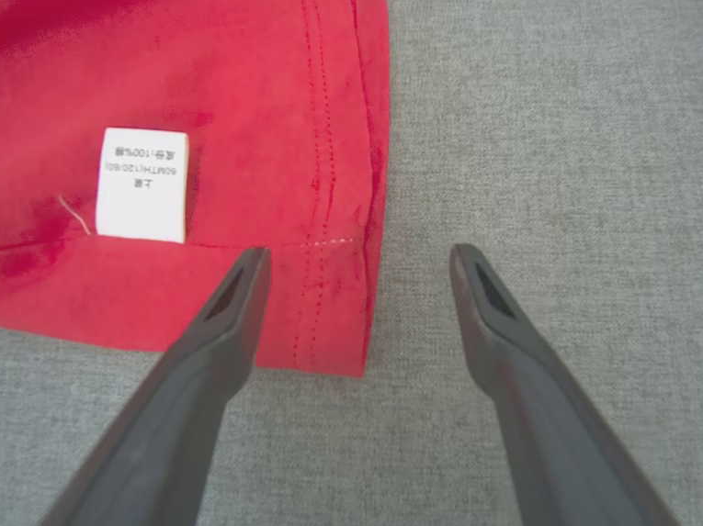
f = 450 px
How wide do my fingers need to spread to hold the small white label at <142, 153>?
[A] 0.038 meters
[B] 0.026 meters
B
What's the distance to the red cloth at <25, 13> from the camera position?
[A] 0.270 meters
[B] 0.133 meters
B
